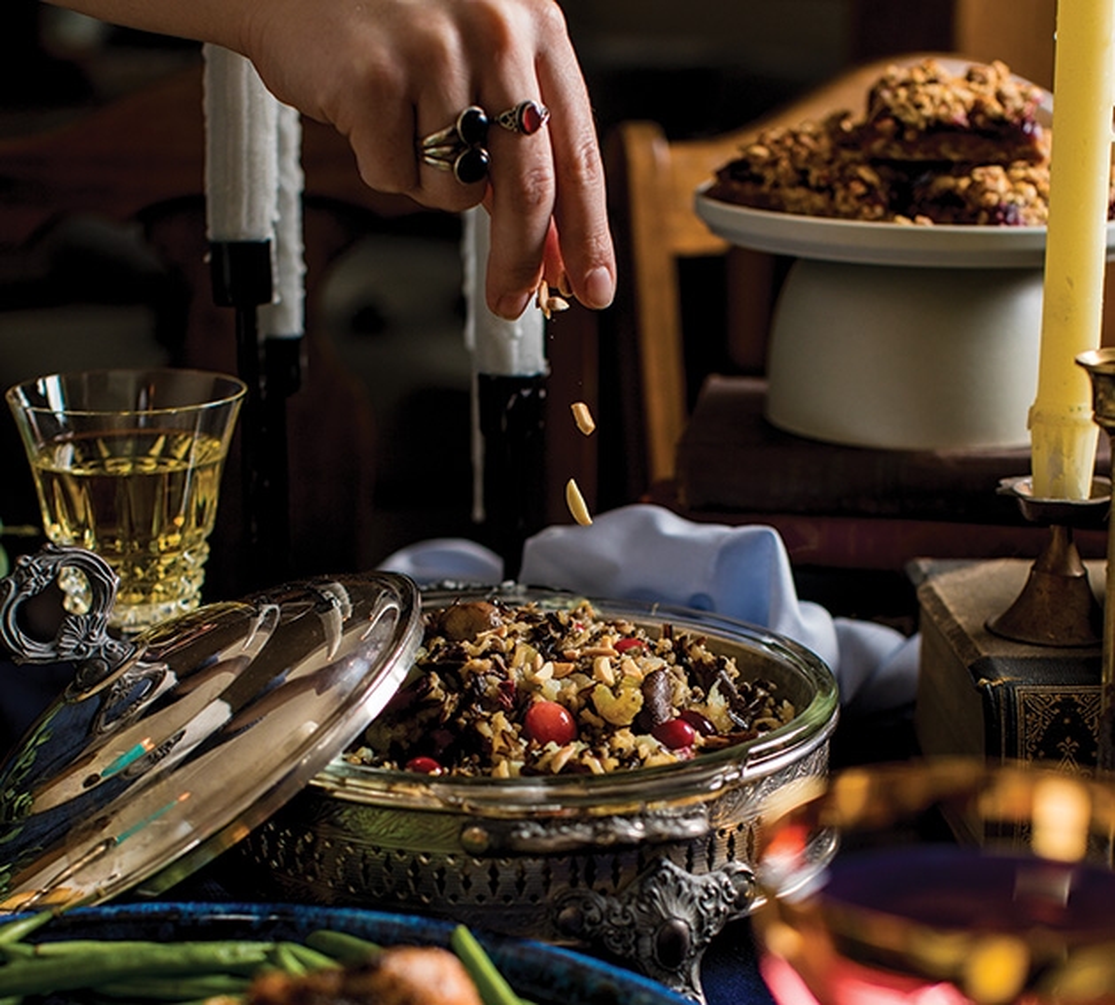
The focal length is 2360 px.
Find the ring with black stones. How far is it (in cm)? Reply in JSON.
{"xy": [460, 162], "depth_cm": 91.6}
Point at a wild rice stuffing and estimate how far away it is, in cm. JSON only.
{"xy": [562, 697], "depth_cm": 91.8}
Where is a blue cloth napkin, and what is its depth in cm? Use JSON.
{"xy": [695, 584], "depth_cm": 113.6}
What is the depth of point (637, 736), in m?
0.896
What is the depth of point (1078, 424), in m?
0.969
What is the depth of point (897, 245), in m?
1.173
